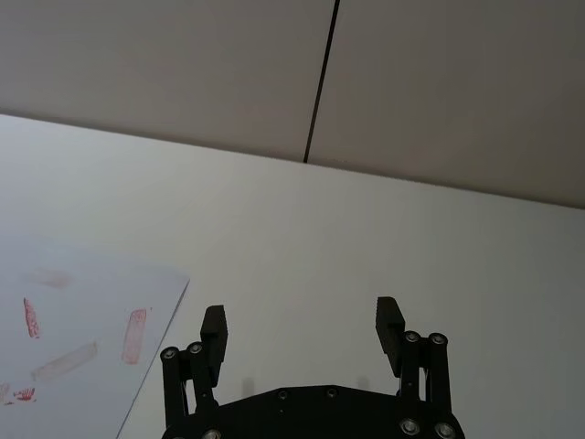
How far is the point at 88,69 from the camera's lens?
1.334ft

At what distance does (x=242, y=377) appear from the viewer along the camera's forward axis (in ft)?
0.92

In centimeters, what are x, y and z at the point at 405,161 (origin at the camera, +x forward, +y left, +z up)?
(45.8, -14.2, 7.4)

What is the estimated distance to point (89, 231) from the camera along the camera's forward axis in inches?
13.20

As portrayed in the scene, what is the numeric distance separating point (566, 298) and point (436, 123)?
238mm

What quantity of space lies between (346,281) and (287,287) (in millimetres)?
59

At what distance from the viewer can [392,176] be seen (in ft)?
1.56

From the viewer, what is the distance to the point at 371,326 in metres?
0.32

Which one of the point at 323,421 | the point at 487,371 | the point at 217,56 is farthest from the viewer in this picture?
the point at 217,56

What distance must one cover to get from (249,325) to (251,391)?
0.05 metres

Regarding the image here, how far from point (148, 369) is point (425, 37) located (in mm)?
397

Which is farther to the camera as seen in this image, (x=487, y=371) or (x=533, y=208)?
(x=533, y=208)

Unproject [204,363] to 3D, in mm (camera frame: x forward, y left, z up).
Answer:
(144, 36, -58)

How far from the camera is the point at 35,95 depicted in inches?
16.98

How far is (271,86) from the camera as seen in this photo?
1.332 ft

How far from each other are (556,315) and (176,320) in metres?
0.37

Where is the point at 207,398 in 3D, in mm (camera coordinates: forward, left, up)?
(127, 31, -64)

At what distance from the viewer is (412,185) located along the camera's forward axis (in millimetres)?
454

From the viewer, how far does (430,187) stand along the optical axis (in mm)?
458

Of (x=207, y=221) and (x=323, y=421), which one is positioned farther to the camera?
(x=207, y=221)

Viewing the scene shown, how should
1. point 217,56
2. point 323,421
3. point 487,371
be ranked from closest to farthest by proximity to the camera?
point 323,421, point 487,371, point 217,56

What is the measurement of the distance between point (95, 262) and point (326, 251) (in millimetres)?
214
